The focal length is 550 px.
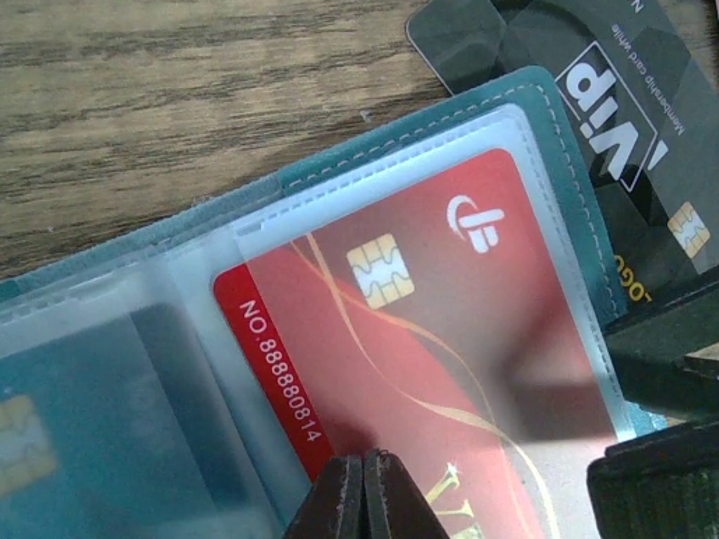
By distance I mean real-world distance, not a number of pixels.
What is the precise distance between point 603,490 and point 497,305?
3.3cm

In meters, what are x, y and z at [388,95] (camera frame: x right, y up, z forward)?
(0.005, 0.033, 0.104)

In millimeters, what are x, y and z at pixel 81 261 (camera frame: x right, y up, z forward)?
(-40, 1, 79)

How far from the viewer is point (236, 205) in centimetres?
9.0

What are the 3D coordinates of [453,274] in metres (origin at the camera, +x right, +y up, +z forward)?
(0.016, -0.001, 0.092)

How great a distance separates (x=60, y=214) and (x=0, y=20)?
0.101 ft

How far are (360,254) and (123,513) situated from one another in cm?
5.1

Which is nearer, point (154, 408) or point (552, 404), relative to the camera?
point (154, 408)

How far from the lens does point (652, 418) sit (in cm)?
12.0

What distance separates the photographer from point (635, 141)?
0.120 metres

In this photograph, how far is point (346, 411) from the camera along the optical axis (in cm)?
9.2

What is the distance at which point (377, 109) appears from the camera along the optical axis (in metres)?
0.103

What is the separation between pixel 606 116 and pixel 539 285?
0.048m

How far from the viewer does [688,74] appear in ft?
0.409

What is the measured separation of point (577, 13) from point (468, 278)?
0.218ft

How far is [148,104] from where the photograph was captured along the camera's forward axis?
0.091 meters

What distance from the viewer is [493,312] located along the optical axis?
93 millimetres

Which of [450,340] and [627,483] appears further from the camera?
[450,340]

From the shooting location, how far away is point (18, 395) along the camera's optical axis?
6.9cm

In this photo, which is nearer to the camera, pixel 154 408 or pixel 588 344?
pixel 154 408

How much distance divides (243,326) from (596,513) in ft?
0.197
